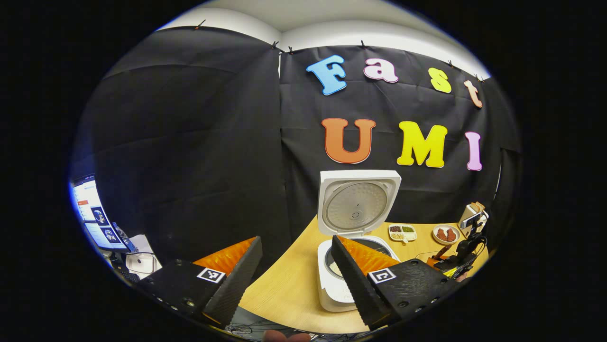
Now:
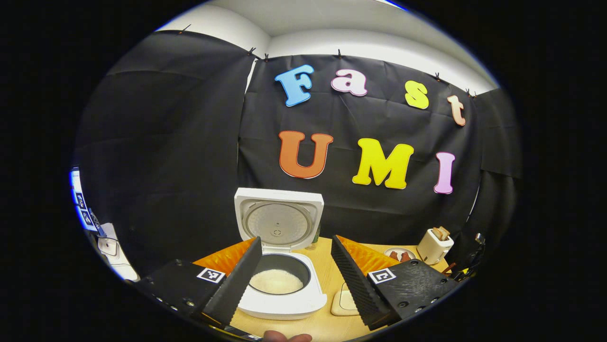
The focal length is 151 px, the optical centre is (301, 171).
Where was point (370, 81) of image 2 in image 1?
[398, 69]
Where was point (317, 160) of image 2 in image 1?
[363, 144]
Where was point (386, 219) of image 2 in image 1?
[429, 198]
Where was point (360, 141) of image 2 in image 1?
[401, 124]
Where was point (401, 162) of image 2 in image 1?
[438, 142]
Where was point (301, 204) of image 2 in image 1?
[382, 181]
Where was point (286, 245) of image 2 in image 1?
[359, 229]
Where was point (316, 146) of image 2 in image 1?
[360, 131]
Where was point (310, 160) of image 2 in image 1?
[356, 145]
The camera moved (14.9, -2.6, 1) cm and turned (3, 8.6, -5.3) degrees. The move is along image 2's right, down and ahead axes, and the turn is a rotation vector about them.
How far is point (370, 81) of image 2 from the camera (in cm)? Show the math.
Same point in image 1: (398, 69)
Lens distortion: too large to triangulate
Estimated depth ≈ 67.0 cm
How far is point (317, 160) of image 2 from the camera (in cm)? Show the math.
Same point in image 1: (363, 144)
Lens distortion: too large to triangulate
Estimated depth ≈ 81.6 cm
